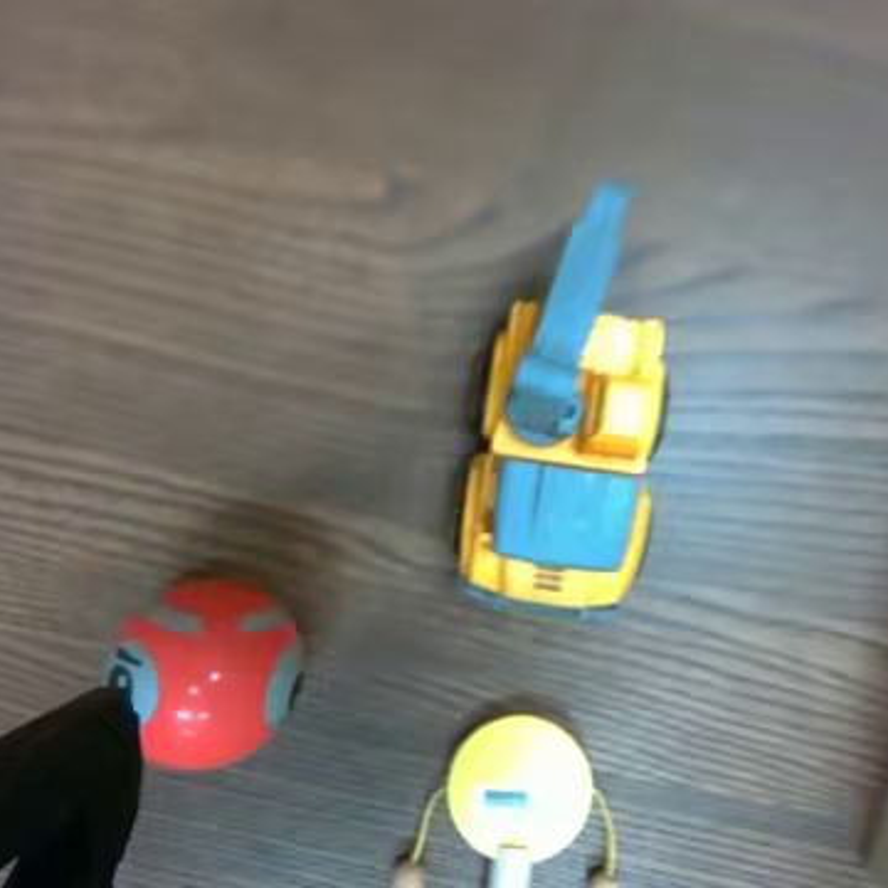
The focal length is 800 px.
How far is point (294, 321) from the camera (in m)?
0.29
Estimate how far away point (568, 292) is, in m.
0.21
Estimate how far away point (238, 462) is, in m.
0.29
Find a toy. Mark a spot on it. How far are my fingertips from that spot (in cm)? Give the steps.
Where the fingertips would meet: at (529, 730), depth ≈ 9.5 cm
Toy: at (558, 501), depth ≈ 22.2 cm
Forward = object depth - fingertip depth = 22.2 - 9.5 = 12.7 cm
Right of the fingertips ≈ 0.7 cm
Down from the fingertips ≈ -1.8 cm
Distance = √(forward² + right² + down²) = √(12.7² + 0.7² + (-1.8)²) = 12.8 cm
